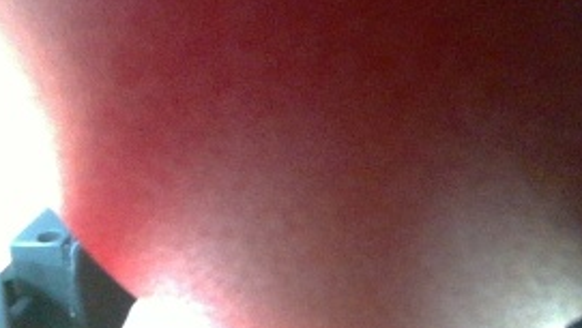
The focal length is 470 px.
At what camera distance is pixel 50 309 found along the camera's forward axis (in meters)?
0.074

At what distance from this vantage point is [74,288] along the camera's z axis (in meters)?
0.072

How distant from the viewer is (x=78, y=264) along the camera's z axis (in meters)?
0.072

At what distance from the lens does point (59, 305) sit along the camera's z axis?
2.89 inches
